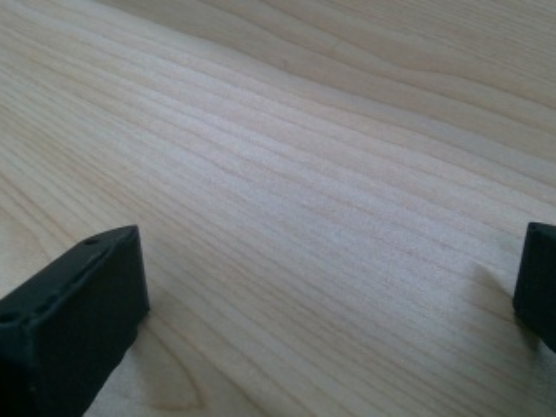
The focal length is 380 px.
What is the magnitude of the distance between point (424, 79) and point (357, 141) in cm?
3.7

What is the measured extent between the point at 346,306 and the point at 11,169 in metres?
0.110

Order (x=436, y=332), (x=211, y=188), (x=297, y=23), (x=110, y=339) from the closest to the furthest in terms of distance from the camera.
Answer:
(x=110, y=339) < (x=436, y=332) < (x=211, y=188) < (x=297, y=23)

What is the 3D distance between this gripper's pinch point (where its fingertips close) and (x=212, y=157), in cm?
4.2

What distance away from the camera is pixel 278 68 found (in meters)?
0.135

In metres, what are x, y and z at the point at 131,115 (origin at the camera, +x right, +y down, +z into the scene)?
(-0.049, -0.031, 0.128)

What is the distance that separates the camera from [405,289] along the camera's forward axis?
99 mm

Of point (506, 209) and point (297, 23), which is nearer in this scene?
point (506, 209)

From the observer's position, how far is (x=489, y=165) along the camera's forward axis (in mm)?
114

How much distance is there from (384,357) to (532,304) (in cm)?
3.5

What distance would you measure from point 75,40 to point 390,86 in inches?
4.64

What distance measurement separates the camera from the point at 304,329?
9.6cm

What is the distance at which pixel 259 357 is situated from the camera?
0.307 feet

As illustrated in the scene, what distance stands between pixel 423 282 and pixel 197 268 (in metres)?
0.061

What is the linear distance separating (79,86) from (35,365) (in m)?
0.111

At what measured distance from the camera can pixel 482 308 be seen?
3.76 inches

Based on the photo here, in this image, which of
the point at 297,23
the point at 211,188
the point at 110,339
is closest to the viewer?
the point at 110,339

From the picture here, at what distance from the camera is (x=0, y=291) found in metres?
0.104

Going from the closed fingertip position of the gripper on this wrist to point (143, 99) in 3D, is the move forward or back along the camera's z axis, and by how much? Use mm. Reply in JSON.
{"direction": "forward", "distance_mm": 19}

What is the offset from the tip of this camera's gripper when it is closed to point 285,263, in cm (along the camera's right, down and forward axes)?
(-1.2, 0.9, -0.8)

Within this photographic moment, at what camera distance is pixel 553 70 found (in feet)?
0.426

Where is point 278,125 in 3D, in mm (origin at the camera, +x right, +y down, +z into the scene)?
(0, -27, 124)

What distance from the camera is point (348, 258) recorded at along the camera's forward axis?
0.339ft

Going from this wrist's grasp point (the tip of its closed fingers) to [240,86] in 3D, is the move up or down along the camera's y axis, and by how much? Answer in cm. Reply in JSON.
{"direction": "up", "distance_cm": 4.9}

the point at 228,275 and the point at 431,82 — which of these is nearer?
the point at 228,275

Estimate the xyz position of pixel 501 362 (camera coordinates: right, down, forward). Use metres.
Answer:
(0.055, 0.038, 0.090)
